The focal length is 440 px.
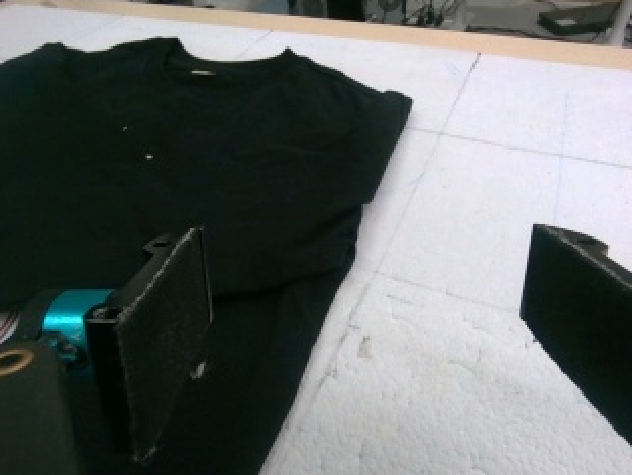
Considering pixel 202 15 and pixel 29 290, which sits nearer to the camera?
pixel 29 290

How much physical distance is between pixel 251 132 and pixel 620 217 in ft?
0.725

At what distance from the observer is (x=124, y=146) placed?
294 millimetres

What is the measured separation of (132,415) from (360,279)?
0.147m

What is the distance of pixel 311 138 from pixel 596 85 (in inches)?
8.36

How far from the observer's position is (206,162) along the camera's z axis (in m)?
0.274

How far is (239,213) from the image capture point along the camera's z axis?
23.7cm

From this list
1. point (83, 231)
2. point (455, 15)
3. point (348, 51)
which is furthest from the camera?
point (455, 15)

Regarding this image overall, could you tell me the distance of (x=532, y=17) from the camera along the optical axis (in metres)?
2.001

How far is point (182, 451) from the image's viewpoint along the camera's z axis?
15.4cm

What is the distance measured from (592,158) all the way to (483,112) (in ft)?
0.250

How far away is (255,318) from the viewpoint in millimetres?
191

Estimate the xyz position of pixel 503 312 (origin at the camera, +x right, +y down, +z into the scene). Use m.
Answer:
(0.081, 0.032, 0.188)

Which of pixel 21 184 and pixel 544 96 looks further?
pixel 544 96

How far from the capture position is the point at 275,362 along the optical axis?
174 mm

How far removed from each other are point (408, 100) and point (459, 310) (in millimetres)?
170

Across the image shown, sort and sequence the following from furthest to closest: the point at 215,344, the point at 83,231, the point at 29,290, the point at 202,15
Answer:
the point at 202,15, the point at 83,231, the point at 29,290, the point at 215,344

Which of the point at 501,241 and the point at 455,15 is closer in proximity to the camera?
the point at 501,241

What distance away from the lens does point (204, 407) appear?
165 mm

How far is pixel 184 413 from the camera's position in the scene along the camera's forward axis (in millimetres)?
164

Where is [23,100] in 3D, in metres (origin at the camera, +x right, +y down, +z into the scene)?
(-0.227, -0.107, 0.340)

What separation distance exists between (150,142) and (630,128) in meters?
0.311

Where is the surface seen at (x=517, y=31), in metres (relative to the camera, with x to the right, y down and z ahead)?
(0.881, -0.899, 1.890)
